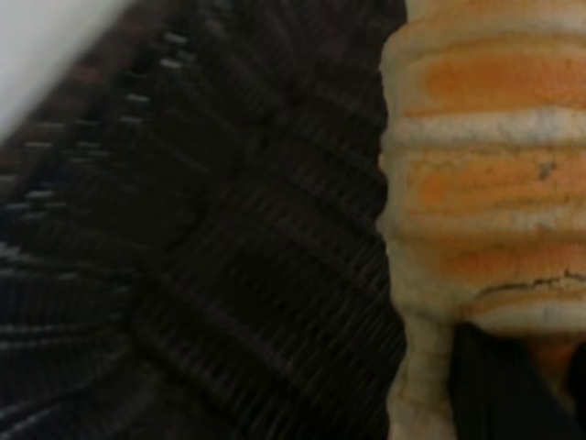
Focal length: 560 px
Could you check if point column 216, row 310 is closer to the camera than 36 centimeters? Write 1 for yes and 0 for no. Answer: 1
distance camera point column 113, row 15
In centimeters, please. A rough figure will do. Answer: ~28 centimeters.
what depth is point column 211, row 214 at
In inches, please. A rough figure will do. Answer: ~11 inches.
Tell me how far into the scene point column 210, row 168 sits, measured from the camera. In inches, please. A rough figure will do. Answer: ~11 inches.
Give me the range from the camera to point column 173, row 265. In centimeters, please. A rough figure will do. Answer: ~26 centimeters.
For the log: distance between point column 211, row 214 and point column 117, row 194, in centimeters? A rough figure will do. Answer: ~5 centimeters.
